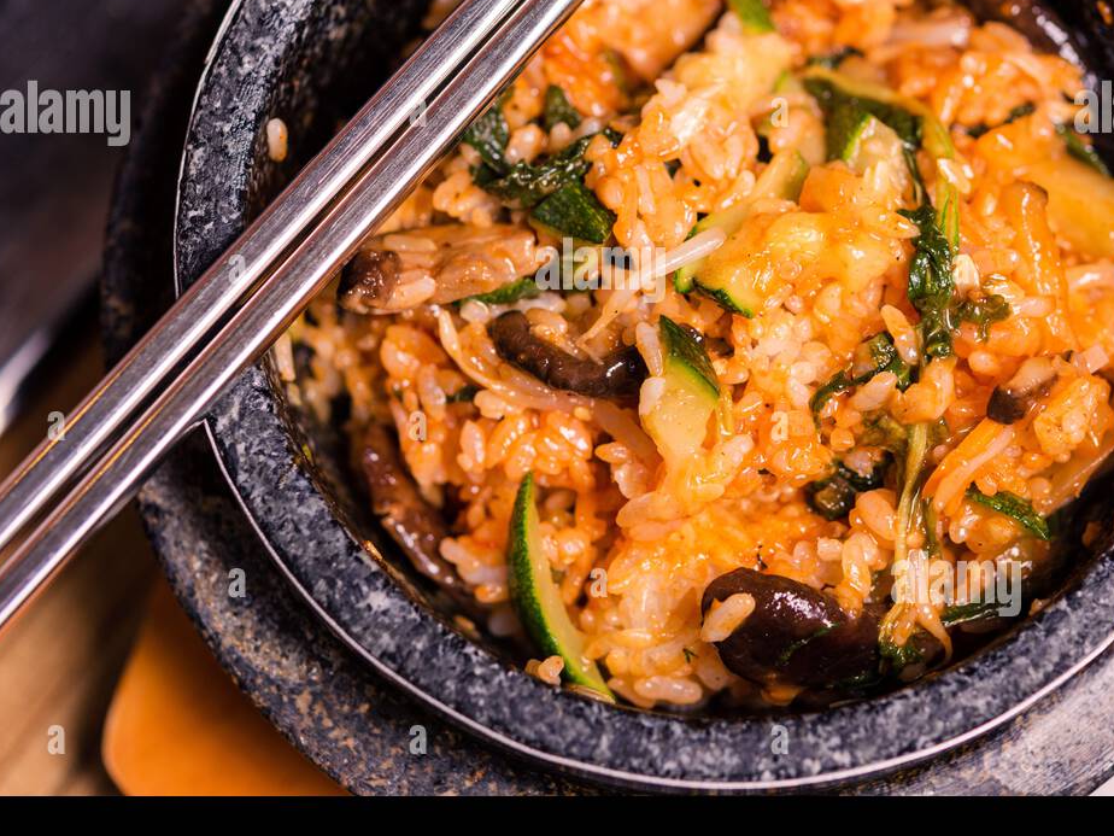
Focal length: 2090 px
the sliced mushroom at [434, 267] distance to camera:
32cm.
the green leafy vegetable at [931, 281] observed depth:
31cm.
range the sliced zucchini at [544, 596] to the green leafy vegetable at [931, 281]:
7cm.
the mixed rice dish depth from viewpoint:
31cm.
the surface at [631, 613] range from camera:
31cm.
